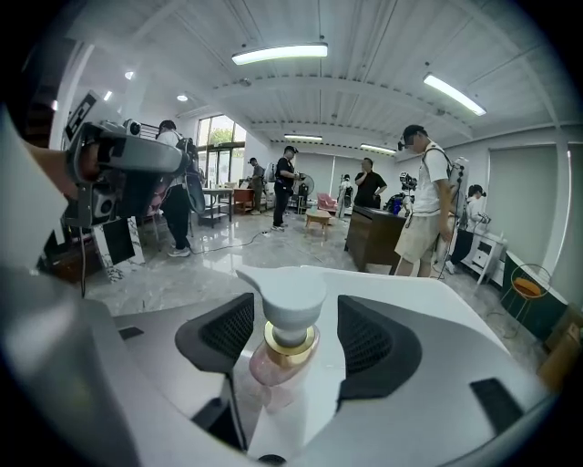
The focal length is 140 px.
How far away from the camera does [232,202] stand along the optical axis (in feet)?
13.197

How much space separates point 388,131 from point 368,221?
365.7 centimetres

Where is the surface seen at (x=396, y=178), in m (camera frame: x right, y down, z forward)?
(4.286, -2.091, 4.685)

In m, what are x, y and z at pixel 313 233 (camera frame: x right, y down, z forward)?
(0.457, 0.092, 2.987)

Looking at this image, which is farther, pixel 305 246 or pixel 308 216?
pixel 308 216

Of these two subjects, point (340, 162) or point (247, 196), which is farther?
point (340, 162)

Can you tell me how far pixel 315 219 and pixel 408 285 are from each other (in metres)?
2.042

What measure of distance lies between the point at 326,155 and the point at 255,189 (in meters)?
3.265

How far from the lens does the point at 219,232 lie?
243.2 cm

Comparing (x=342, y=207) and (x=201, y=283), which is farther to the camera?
(x=342, y=207)

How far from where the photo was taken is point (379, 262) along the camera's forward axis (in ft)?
4.658

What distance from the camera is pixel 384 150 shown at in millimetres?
3541

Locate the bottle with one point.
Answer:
[274,366]

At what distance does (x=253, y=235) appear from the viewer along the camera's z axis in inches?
96.67

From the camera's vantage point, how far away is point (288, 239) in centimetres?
246.5

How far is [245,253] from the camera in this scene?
1.801 meters

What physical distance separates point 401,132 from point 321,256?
4147mm

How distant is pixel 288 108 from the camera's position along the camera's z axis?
2.794 meters
